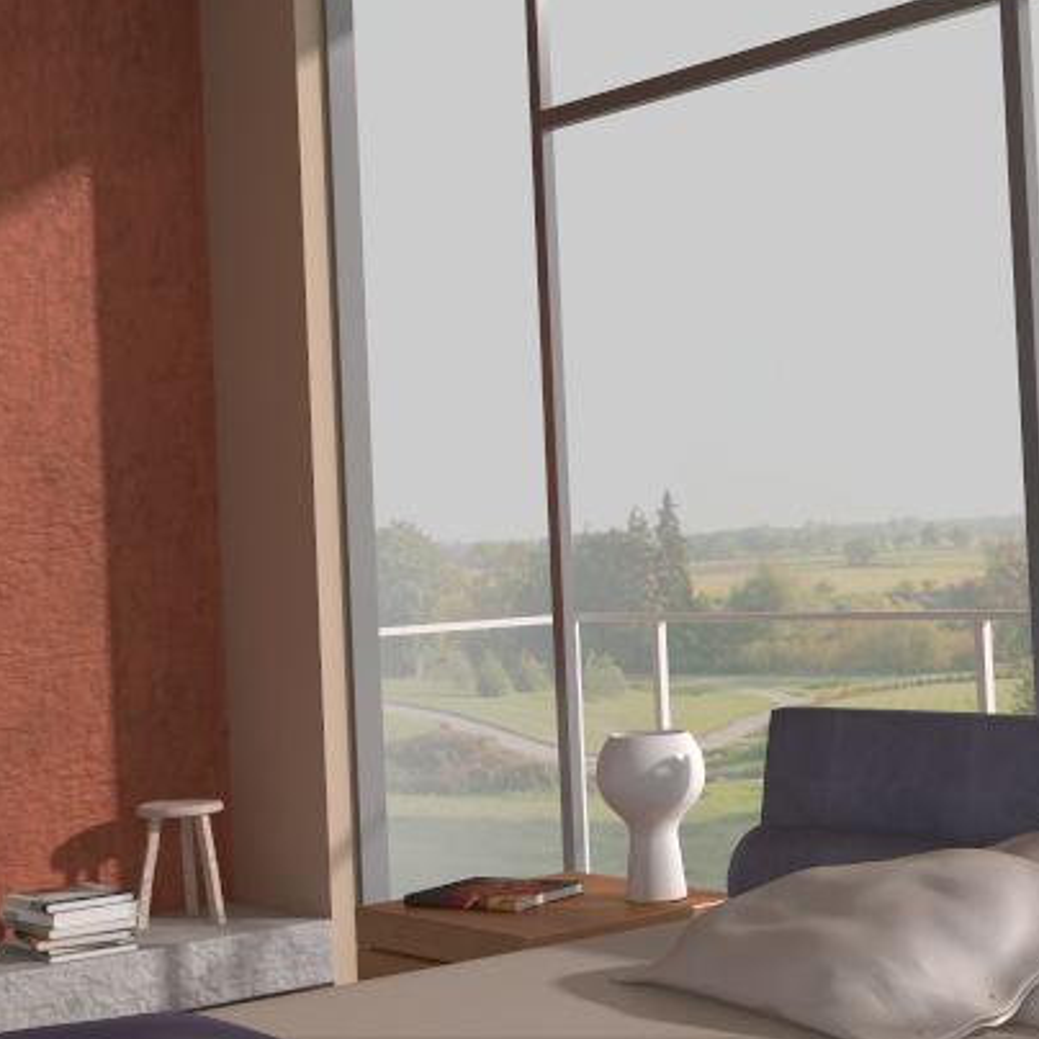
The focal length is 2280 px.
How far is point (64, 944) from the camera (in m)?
6.146
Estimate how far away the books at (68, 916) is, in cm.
617.6
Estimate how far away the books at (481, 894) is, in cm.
478.1
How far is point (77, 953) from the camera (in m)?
6.164
